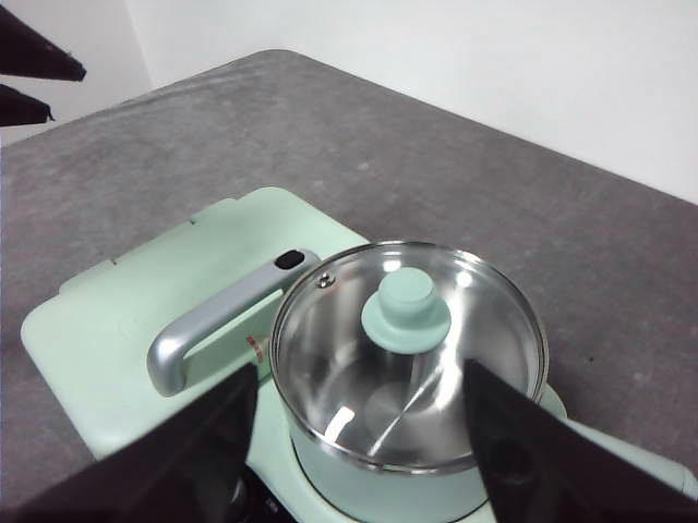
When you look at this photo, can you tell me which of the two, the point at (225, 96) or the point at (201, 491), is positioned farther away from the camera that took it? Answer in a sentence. Seen from the camera, of the point at (225, 96) and the point at (201, 491) the further one is the point at (225, 96).
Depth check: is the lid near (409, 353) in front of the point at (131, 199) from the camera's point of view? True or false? true
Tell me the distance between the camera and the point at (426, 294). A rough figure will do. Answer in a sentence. The z-distance from the camera to the point at (426, 294) is 25 cm.
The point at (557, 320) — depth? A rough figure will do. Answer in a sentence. The point at (557, 320) lies at roughly 47 cm from the camera.
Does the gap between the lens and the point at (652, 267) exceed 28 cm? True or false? true
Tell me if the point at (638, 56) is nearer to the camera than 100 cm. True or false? true
